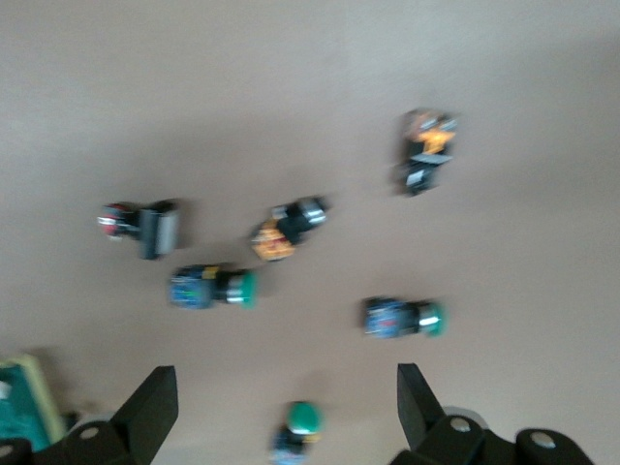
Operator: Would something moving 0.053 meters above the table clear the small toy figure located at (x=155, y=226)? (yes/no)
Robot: yes
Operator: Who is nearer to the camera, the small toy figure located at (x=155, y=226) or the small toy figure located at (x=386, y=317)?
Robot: the small toy figure located at (x=155, y=226)
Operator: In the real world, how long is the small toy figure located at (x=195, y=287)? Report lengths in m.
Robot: 0.082 meters
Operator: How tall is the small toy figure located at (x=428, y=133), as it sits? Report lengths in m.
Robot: 0.034 meters
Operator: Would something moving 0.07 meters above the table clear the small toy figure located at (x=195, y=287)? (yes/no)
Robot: yes
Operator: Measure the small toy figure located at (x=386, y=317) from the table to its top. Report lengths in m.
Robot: 0.029 meters
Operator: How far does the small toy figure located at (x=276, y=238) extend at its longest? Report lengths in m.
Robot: 0.079 meters
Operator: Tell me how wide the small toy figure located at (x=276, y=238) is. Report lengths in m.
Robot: 0.040 meters
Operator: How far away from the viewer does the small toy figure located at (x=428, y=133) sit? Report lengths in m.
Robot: 0.321 meters
